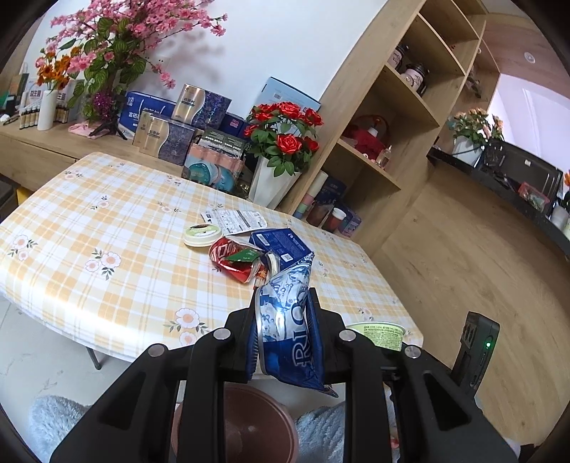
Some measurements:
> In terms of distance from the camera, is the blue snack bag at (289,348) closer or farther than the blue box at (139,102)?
closer
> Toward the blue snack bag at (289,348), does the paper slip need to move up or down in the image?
down
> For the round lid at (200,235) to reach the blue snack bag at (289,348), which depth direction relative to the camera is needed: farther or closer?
closer
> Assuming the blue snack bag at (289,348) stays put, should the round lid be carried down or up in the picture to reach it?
down
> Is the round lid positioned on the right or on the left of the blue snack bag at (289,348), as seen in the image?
left
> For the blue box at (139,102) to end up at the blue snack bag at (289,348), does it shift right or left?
right
